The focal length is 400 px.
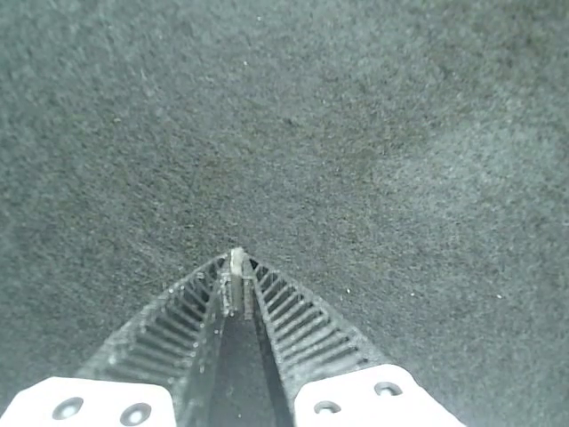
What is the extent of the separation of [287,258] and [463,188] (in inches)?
2.36

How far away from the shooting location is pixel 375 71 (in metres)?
0.125

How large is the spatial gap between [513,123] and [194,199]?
103 mm

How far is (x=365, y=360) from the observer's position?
0.280 feet

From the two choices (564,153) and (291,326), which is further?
(564,153)

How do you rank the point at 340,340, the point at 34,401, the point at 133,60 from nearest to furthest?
the point at 34,401
the point at 340,340
the point at 133,60

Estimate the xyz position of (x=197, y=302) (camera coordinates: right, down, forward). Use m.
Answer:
(-0.023, 0.023, 0.104)

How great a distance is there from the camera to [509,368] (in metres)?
0.130

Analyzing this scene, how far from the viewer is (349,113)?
0.410ft

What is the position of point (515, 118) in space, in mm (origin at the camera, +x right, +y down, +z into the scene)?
(73, -30, 128)

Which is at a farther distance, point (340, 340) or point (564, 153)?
point (564, 153)

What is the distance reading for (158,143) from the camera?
122mm

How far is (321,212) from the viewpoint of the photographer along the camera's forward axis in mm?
126

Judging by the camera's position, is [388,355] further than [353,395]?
Yes

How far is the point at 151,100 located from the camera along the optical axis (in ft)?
0.399

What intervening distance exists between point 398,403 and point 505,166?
8.8 centimetres

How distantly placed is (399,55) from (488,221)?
5.9 cm

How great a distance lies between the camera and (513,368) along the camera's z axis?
0.130 m

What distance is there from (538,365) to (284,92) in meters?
0.119

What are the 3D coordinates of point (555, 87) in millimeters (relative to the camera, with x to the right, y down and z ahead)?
(87, -40, 128)

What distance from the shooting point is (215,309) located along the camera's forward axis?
10.6 cm

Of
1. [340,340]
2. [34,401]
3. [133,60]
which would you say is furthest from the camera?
[133,60]

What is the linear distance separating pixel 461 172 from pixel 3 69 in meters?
0.143
